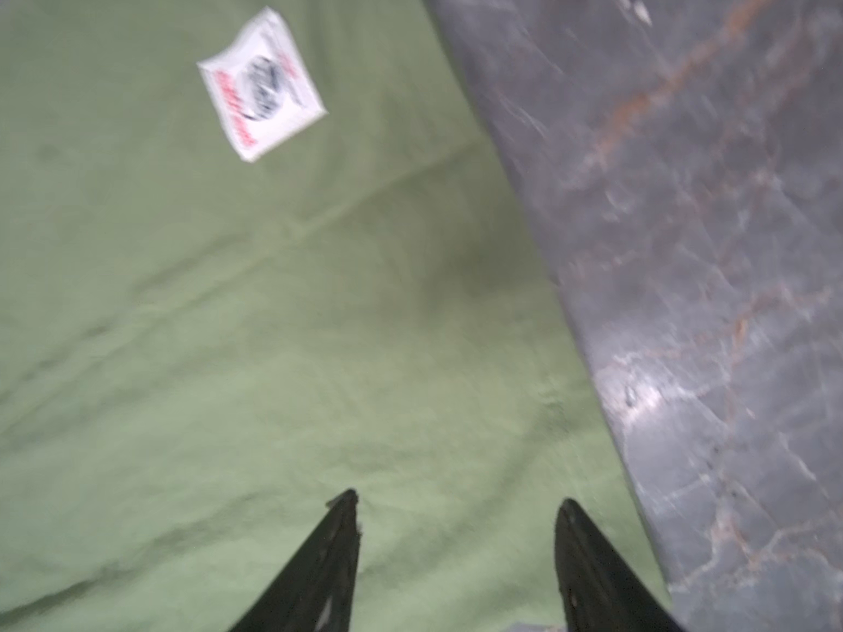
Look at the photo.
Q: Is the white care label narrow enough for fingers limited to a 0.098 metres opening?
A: yes
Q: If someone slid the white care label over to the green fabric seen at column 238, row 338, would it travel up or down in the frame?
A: down
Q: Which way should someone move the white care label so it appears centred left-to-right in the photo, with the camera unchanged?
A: right
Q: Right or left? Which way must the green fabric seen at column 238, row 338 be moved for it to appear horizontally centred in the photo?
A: right
